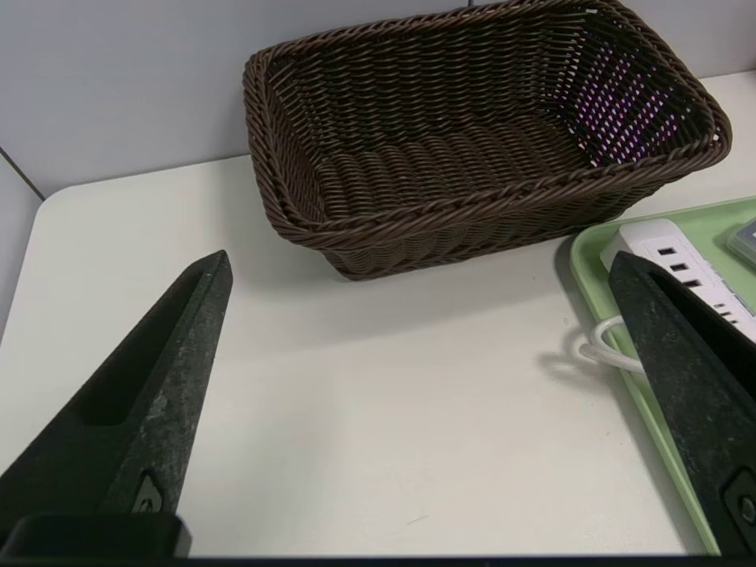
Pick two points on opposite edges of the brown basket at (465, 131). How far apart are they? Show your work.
True size ≈ 29.7 cm
Edges: (255, 172), (702, 86)
Apparent size = √((702 − 255)² + (172 − 86)²) = 455 px
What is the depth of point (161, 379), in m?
0.080
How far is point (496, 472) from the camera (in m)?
0.302
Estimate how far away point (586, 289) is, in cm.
35.4
